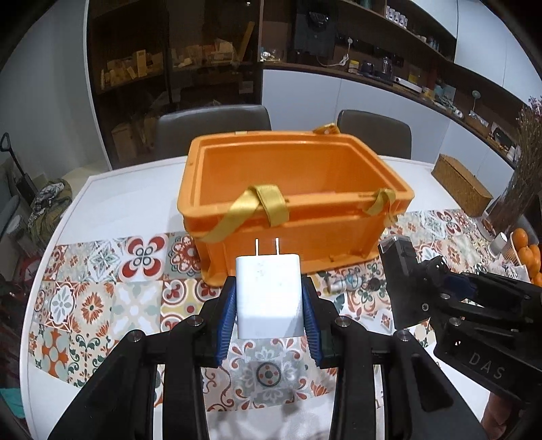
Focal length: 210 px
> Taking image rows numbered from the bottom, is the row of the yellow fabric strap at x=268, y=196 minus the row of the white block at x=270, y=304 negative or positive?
positive
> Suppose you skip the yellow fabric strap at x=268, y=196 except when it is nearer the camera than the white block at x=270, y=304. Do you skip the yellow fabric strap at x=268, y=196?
yes
